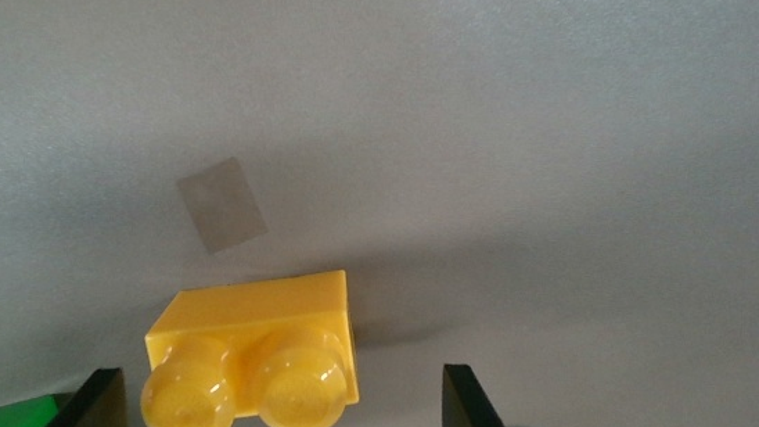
Alignment to the yellow block, two components please: lateral and vertical. Use cm. A rough figure will do.
Needs 1 centimetre left and 1 centimetre up to point at the yellow block.

